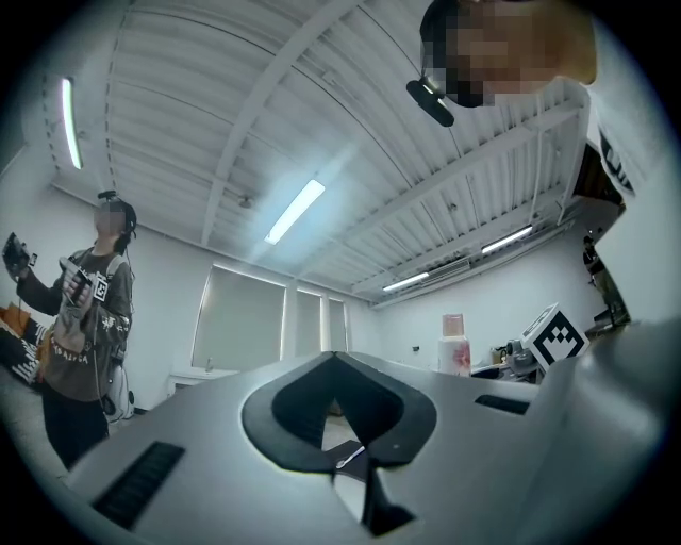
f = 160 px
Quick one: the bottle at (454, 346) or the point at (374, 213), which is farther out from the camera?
The point at (374, 213).
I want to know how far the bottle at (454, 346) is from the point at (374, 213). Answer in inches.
Roughly 89.8 inches.
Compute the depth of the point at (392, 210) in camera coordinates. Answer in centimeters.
Roughly 200.3 centimeters.
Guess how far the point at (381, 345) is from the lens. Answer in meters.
Roughly 4.826 meters.
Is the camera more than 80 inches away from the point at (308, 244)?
Yes.
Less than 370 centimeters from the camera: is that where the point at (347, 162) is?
Yes.
